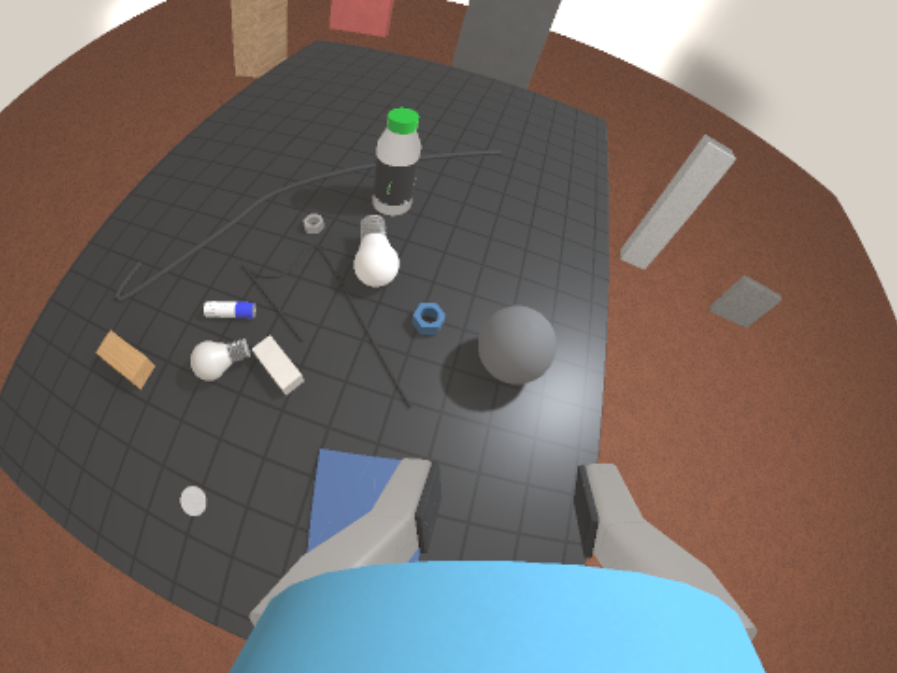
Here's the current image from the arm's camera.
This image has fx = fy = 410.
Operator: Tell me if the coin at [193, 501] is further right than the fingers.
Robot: no
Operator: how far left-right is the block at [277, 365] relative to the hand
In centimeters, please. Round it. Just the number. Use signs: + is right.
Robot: -19
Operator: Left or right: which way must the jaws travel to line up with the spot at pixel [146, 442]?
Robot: left
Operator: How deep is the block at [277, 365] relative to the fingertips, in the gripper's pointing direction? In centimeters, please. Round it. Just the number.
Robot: 17
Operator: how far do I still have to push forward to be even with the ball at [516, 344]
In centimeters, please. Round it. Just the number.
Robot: 20
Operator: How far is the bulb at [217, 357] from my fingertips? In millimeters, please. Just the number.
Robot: 277
